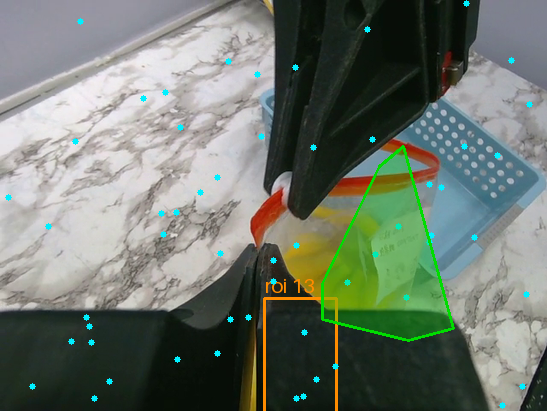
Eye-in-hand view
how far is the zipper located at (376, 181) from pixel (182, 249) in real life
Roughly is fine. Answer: Straight line: 27 centimeters.
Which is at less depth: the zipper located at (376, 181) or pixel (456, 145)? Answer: I'd say the zipper located at (376, 181).
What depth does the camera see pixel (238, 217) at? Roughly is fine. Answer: Pixel (238, 217) sits about 42 centimeters away.
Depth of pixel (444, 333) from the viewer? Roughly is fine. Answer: Close to 3 centimeters.
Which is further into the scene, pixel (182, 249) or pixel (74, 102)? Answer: Pixel (74, 102) is deeper.
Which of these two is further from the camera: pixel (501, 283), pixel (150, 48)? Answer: Looks like pixel (150, 48).
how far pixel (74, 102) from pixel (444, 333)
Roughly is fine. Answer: Around 58 centimeters, point to point.
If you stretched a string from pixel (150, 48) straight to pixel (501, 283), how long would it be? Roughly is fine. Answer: About 63 centimeters apart.
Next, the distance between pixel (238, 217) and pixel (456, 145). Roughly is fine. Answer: Roughly 31 centimeters in a straight line.
